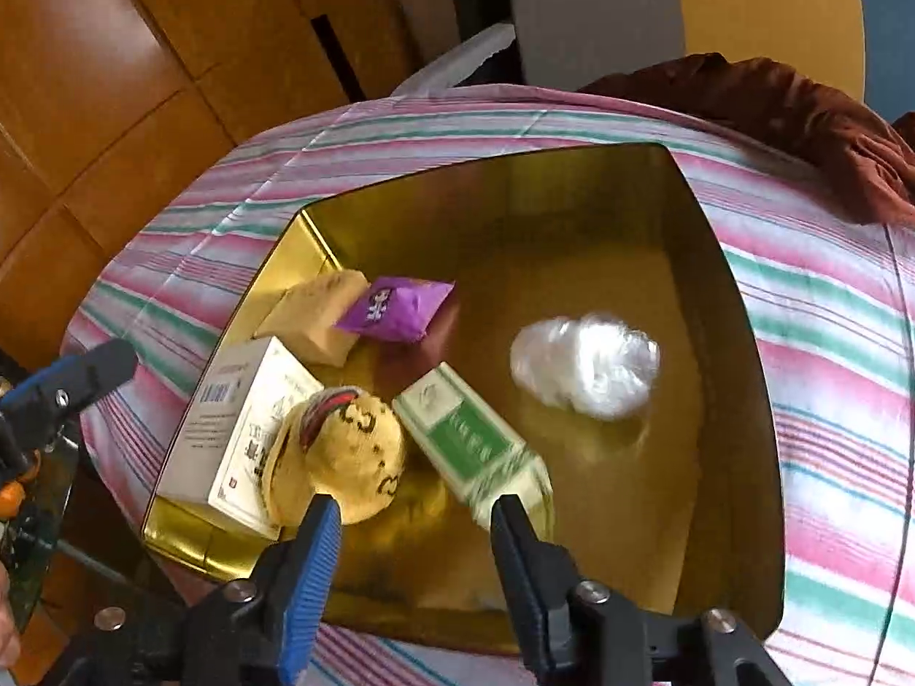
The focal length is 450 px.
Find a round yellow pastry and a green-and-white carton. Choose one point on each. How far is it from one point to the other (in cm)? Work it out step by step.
Round yellow pastry: pixel (352, 453), depth ≈ 17.6 cm
Green-and-white carton: pixel (468, 438), depth ≈ 17.7 cm
Gap in the image plane ≈ 4.7 cm
Depth gap = 17.7 - 17.6 = 0.1 cm
Straight-line distance = √(gap in the image plane² + depth gap²) = √(4.7² + 0.1²) = 4.7 cm
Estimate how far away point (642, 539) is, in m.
0.163
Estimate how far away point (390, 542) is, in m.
0.204
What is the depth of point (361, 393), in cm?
19.0
